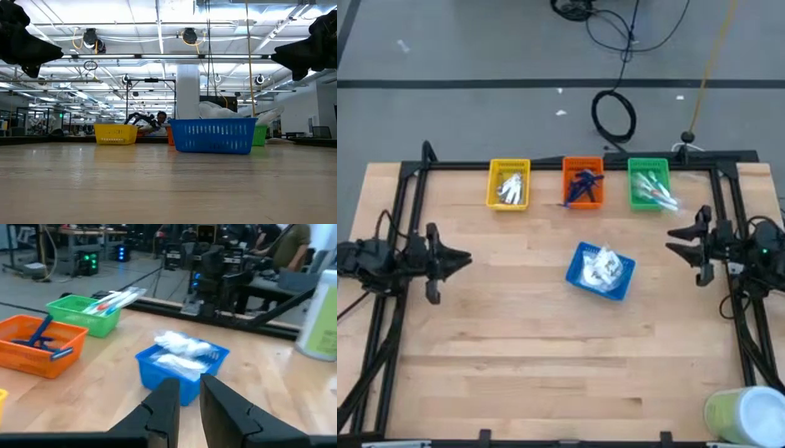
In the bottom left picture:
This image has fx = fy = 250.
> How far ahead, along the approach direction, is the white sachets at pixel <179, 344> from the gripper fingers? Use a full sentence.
The approach-axis offset between the TCP and the white sachets at pixel <179, 344> is 28.0cm.
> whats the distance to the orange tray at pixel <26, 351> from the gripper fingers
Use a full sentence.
The straight-line distance between the gripper tips and the orange tray at pixel <26, 351> is 34.5cm.
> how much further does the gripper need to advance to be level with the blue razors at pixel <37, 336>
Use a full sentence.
Depth-wise, along the approach, the blue razors at pixel <37, 336> lies in front of the fingers by 32.1cm.
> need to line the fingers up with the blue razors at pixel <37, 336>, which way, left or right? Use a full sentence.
For alignment with the blue razors at pixel <37, 336>, the direction of travel is left.
